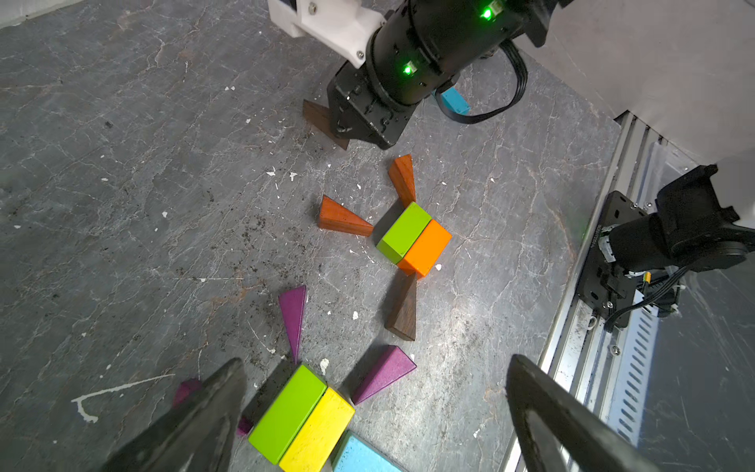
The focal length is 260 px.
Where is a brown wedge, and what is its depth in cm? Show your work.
Pixel: (404, 311)
Edges: (400, 337), (401, 278)
Span in pixels = √((401 − 400)² + (337 − 278)²) = 59 px
Actual span ≈ 6.4 cm
Depth = focal length × actual span / span in pixels = 260 × 6.4 / 59 = 28.2 cm
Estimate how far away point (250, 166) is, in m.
0.31
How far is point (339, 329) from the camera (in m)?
0.27
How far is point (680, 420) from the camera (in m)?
0.31
